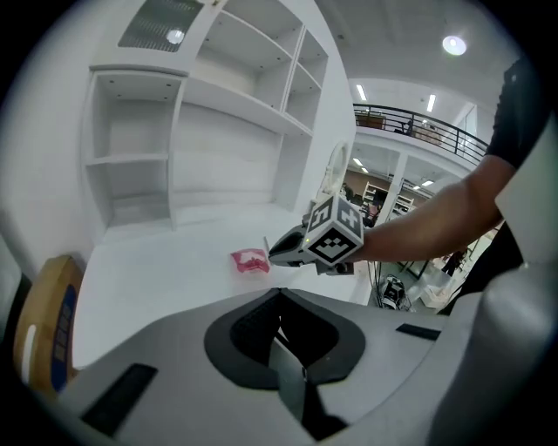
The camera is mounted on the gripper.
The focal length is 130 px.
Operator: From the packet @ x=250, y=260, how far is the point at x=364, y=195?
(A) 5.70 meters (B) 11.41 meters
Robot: A
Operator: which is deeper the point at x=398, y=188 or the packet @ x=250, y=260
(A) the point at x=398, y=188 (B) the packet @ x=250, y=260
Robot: A
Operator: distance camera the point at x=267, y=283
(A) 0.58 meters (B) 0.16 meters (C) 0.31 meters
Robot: C
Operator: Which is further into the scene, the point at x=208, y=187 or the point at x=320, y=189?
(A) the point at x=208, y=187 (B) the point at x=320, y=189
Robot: B
